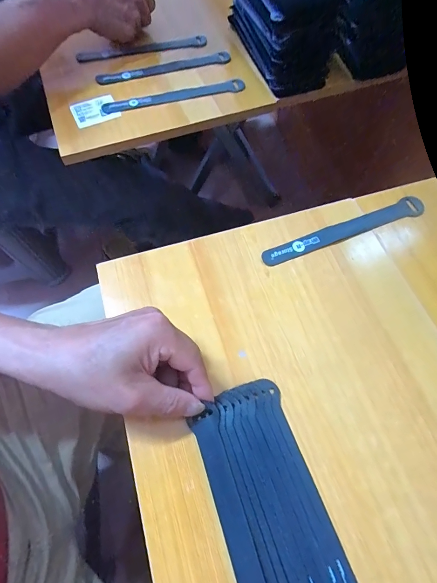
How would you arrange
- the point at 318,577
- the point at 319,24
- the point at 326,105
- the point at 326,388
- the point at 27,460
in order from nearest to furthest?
1. the point at 318,577
2. the point at 326,388
3. the point at 27,460
4. the point at 319,24
5. the point at 326,105

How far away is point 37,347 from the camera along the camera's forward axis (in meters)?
0.22

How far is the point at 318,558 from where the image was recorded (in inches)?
9.00

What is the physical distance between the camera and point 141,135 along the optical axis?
0.42m

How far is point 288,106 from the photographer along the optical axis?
1.570ft

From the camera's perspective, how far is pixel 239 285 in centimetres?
33.1

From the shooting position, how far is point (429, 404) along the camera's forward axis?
29.0cm

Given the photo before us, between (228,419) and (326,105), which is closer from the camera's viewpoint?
(228,419)

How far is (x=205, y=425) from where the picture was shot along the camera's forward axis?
26.3cm

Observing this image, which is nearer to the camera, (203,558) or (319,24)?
(203,558)

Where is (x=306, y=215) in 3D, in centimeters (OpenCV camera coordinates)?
(9.9, -8.5, 36.1)

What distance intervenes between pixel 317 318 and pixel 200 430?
15.7 centimetres

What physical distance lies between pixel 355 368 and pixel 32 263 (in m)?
0.79

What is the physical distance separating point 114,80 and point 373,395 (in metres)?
0.54

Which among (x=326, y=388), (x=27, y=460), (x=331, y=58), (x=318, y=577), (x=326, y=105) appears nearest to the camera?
(x=318, y=577)

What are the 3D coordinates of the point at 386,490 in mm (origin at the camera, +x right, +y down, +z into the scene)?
(137, 162, 261)

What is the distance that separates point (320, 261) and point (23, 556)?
0.42 metres

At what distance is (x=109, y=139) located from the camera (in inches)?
16.23

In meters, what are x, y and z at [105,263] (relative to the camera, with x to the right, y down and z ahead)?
(-0.118, -0.029, 0.335)

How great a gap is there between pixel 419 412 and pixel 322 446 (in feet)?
0.31

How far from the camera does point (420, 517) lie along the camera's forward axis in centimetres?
25.4

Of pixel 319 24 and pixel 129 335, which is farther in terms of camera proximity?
pixel 319 24

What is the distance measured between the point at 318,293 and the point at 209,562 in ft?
0.81
